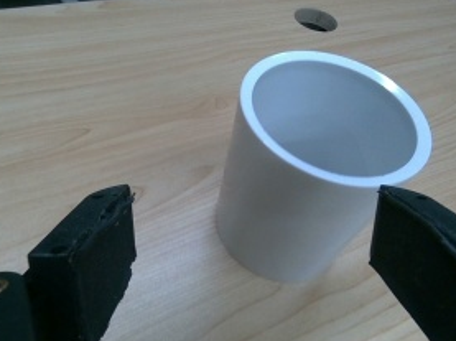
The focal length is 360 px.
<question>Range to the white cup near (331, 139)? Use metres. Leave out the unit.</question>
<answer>0.205</answer>
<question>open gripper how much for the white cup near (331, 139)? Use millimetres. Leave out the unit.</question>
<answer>76</answer>
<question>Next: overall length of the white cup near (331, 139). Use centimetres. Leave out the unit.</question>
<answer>12.2</answer>
